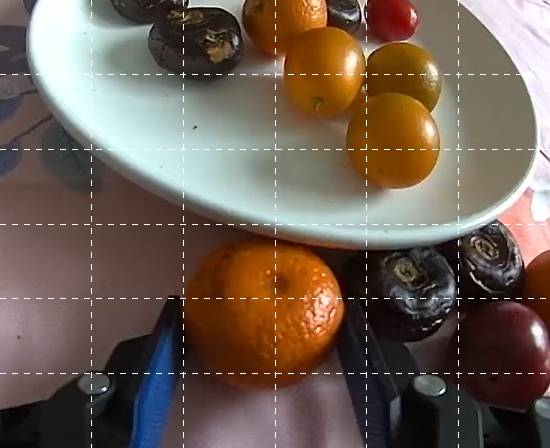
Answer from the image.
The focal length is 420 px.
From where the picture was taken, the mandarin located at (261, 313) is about 10.1 cm away.
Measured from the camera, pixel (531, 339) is 10.7 cm away.
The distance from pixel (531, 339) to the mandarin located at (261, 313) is 8.4 cm.
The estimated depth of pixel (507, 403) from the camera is 10.8 cm.
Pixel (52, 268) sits 12.4 cm from the camera.
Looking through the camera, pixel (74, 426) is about 6.4 cm away.
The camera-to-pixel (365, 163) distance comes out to 14.7 cm.
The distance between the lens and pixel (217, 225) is 14.5 cm.
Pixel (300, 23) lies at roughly 16.7 cm from the camera.
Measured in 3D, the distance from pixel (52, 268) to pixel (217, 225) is 6.0 cm.
